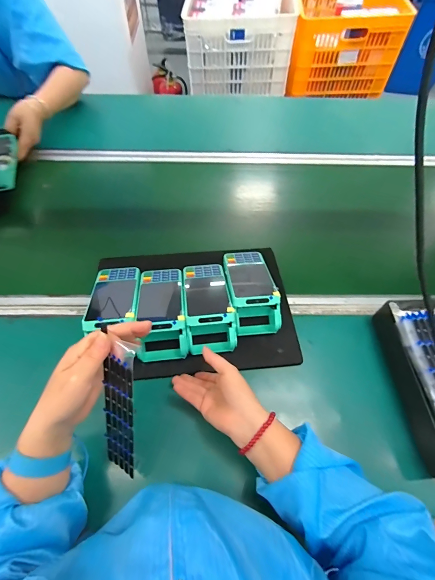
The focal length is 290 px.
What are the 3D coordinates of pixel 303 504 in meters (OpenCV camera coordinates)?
(0.086, 0.218, 0.277)

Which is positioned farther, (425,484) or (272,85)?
(272,85)

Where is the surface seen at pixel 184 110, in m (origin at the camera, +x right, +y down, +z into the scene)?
(-0.139, -0.728, 1.227)

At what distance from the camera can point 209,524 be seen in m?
0.24

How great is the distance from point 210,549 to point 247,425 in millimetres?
124

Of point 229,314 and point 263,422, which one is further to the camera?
point 229,314

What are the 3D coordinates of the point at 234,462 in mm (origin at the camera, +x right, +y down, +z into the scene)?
(22, 226, 361)

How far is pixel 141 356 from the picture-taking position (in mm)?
438

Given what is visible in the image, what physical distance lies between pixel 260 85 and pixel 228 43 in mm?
209

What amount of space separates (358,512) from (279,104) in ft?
4.83

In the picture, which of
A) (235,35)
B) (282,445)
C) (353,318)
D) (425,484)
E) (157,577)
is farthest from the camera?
(235,35)

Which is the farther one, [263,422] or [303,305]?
[303,305]

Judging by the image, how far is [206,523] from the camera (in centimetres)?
24.6

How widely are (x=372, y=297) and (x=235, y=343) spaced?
28.5cm

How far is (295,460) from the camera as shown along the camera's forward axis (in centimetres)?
29.8

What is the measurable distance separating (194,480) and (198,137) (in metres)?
1.32

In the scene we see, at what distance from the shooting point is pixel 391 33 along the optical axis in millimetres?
1280

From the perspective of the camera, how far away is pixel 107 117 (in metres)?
1.04

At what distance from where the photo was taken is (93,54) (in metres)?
1.24

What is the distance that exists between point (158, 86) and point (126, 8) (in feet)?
1.17

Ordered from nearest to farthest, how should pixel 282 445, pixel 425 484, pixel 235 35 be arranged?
pixel 282 445 < pixel 425 484 < pixel 235 35

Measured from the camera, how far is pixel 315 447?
12.03 inches

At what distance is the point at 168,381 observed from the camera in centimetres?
43.1
